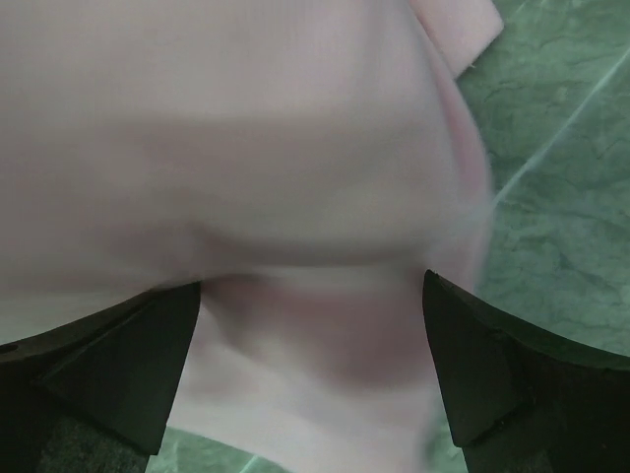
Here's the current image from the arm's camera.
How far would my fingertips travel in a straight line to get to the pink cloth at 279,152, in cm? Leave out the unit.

5

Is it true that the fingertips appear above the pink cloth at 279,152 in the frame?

no

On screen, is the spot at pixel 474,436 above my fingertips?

no

